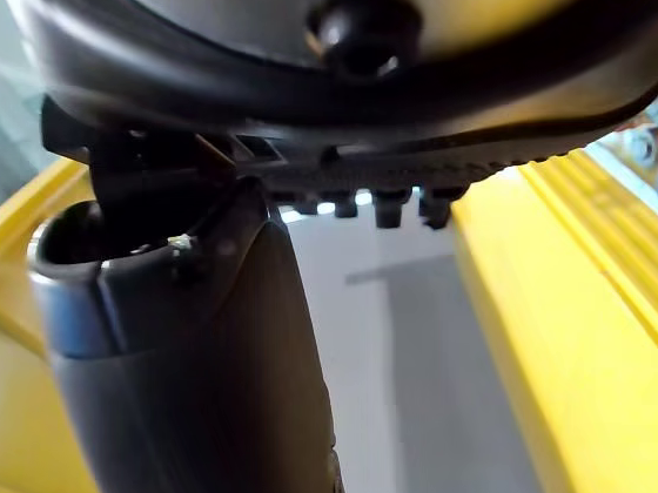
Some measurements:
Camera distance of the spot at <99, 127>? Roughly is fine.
About 6 centimetres
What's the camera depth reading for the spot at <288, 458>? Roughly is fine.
About 7 centimetres
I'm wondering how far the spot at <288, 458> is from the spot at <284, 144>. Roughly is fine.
About 6 centimetres
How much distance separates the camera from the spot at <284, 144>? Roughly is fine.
About 6 centimetres
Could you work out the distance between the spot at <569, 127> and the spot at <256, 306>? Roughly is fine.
About 7 centimetres
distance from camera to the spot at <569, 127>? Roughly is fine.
About 6 centimetres
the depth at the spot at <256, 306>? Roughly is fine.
About 6 centimetres
